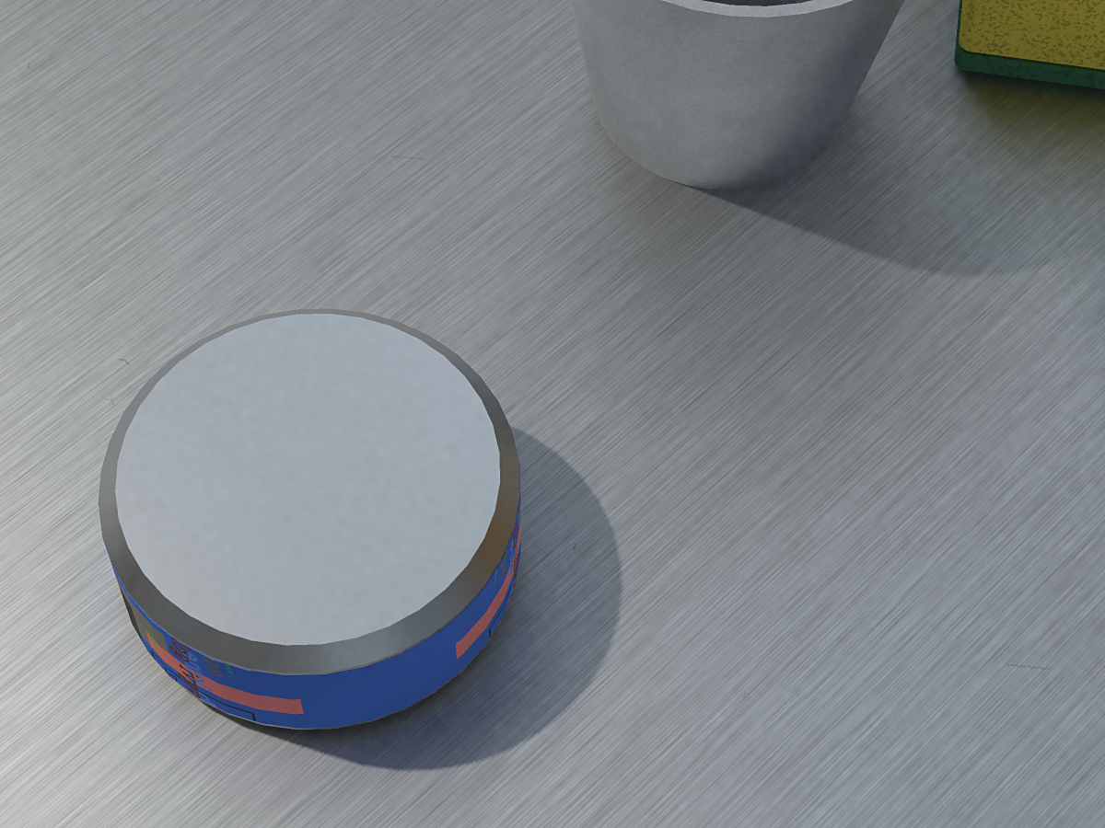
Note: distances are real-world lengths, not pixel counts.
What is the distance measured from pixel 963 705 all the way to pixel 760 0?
193mm

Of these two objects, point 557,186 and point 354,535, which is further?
point 557,186

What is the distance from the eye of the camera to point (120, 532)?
1.405 ft

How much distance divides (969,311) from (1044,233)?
0.099ft

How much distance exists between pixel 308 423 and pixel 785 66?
129 mm

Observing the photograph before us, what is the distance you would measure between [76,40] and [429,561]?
192mm

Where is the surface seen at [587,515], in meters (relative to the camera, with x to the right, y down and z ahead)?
(0.007, 0.022, 0.471)

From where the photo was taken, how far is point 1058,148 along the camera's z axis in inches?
20.72

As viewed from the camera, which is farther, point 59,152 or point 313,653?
point 59,152

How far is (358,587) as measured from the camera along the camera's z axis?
42.2 centimetres

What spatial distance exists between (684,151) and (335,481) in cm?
12.6

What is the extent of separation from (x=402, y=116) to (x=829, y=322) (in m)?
0.12

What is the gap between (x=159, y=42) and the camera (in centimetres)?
54.0

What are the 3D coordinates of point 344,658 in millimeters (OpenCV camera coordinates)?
(-40, 47, 417)

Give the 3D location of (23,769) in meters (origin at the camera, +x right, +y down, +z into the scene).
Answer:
(-0.107, 0.072, 0.439)

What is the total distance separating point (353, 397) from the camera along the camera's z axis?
0.45 metres

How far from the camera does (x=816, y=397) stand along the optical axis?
488 millimetres

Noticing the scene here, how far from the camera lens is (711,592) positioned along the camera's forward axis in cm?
46.2

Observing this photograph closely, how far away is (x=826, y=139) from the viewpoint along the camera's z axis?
0.52 meters

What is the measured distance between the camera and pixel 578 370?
1.610 ft
